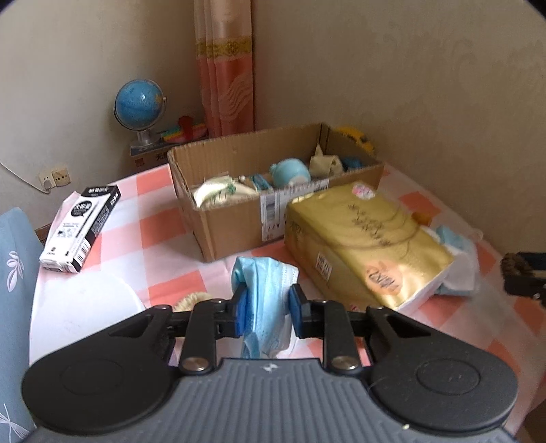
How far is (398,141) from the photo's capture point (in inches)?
15.19

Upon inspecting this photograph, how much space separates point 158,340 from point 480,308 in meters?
0.292

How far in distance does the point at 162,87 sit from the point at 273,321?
1.174 metres

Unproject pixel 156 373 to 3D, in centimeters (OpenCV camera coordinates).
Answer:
(-2.9, 3.7, 5.2)

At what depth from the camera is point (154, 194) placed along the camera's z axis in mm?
339

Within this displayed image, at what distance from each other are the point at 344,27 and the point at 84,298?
575 mm

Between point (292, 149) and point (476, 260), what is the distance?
287 mm

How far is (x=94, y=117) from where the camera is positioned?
2.797 ft

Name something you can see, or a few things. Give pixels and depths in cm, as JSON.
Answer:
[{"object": "open cardboard box", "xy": [232, 218], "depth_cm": 22.1}, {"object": "black-and-white carton", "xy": [80, 228], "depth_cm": 25.9}, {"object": "checked tablecloth", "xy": [163, 190], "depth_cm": 34.4}, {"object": "crumpled blue face mask", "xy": [264, 300], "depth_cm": 13.2}]

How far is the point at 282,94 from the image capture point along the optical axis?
0.658m

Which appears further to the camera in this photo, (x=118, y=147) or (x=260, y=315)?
(x=118, y=147)

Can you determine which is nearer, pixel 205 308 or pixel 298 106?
pixel 205 308

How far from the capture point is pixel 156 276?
236 millimetres

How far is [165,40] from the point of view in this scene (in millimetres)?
810

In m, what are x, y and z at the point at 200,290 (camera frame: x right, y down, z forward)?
(-0.064, 0.057, 0.226)

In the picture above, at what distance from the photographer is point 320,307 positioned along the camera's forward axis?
0.104m

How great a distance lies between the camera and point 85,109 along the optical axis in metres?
0.810

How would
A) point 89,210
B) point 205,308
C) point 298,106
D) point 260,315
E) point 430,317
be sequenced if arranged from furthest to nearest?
point 298,106
point 89,210
point 430,317
point 260,315
point 205,308
